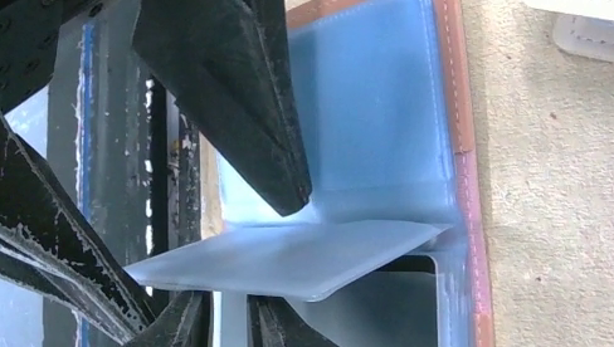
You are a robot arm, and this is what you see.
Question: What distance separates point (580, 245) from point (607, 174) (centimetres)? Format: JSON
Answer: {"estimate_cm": 1.8}

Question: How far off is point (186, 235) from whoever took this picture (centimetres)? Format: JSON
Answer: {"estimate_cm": 24.0}

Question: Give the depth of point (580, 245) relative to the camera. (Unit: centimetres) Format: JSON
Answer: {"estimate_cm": 13.7}

